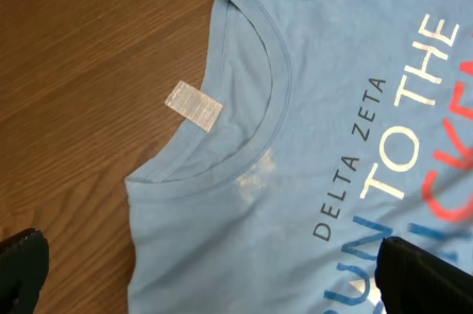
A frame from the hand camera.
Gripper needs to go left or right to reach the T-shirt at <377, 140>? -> right
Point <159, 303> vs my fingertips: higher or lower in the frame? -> lower
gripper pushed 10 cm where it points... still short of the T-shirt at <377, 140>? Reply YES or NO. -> YES
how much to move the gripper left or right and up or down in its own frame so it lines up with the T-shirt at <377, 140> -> 13.9 cm to the right, 6.8 cm down
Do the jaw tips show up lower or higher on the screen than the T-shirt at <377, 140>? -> lower
